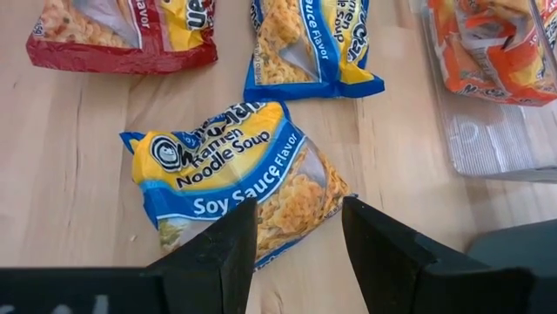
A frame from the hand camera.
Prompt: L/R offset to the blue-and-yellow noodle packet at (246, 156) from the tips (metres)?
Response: 0.029 metres to the left, roughly.

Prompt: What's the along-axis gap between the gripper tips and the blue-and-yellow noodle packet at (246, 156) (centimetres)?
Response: About 6.1 centimetres, forward only.

